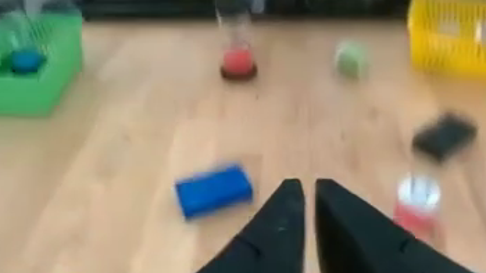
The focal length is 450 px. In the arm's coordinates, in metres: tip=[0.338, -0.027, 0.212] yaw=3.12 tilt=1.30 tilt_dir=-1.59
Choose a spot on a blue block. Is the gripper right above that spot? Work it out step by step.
Blue block: pixel (214, 189)
Going straight down, the gripper lands: below the image
Gap right in the image ≈ -0.058 m
Gap up in the image ≈ 0.200 m
Image right, in the arm's axes = (cos(yaw), sin(yaw)) = (cos(3.12), sin(3.12)) = (-1.000, 0.022)
Image up, in the arm's axes = (-sin(yaw), cos(yaw)) = (-0.022, -1.000)
Move = gap right × image right + gap up × image up = -0.058 × (-1.000, 0.022) + 0.200 × (-0.022, -1.000) = (0.054, -0.201) m
Goal = tip + move = (0.338, -0.027) + (0.054, -0.201) = (0.392, -0.228) m
Distance to move = √(0.054² + (-0.201)²) = 0.208 m
Lined up (within 0.02 m)? 0.208 ≥ 0.02, so no
